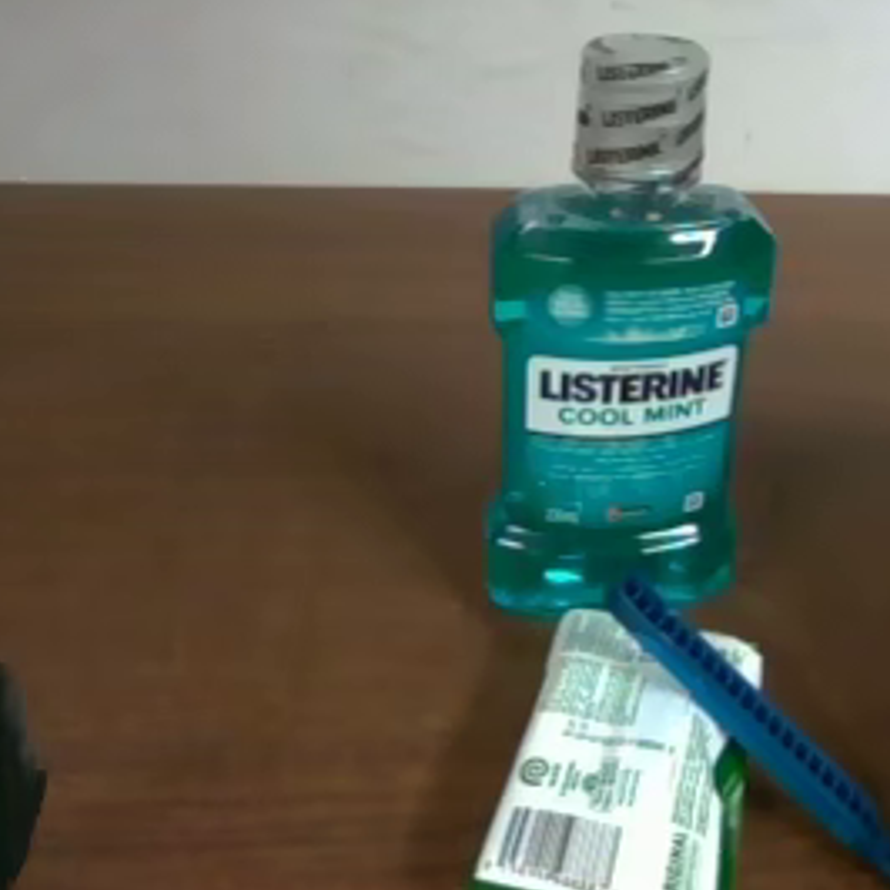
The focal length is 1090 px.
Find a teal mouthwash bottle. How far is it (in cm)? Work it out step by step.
Pixel: (634, 259)
Edges: (497, 322), (752, 328)
Size in the image = √((752 - 497)² + (328 - 322)²) = 255 px
Physical size ≈ 6.7 cm
Depth = focal length · physical size / size in the image = 1090 · 6.7 / 255 = 28.6 cm
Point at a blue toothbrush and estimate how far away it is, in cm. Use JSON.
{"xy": [787, 757], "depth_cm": 26.0}
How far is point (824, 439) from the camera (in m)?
0.423
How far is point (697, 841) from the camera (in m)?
0.242
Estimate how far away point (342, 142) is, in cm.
61.7
